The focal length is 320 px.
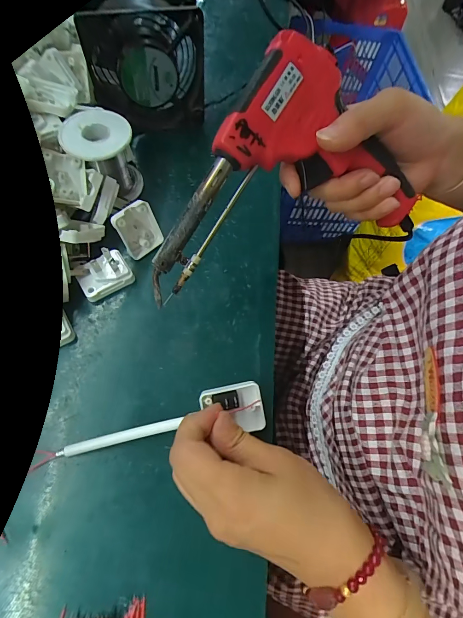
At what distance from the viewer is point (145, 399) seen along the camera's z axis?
27.0cm

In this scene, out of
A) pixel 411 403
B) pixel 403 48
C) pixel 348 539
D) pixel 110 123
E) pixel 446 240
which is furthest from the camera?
pixel 403 48

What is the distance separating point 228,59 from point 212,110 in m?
0.119

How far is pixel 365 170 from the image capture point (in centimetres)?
22.8

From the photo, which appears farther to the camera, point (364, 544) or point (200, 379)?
point (200, 379)

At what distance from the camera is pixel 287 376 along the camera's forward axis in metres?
0.418

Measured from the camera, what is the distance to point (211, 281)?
32.2 centimetres

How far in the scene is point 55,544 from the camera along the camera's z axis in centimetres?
22.6

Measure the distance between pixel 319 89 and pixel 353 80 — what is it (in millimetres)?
1362

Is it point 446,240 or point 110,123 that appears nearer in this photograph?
point 446,240

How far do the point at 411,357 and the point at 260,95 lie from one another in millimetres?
213

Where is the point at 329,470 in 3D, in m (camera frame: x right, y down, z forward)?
(0.100, 0.165, 0.330)

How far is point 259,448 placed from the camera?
20.8cm

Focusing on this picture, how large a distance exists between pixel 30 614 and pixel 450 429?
28.0 cm

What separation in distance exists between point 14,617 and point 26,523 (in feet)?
0.168

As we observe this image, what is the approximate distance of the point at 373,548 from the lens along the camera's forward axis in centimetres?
18.3

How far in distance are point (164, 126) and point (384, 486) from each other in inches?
17.10

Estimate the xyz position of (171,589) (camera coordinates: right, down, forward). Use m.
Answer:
(-0.040, 0.189, 0.219)

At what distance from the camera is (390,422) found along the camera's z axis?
0.255 metres

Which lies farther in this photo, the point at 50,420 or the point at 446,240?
the point at 50,420

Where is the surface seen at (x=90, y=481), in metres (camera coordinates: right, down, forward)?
(-0.106, 0.129, 0.243)

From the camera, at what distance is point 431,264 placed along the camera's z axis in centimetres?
21.8

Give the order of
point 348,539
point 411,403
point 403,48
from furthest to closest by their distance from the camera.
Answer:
point 403,48 → point 411,403 → point 348,539
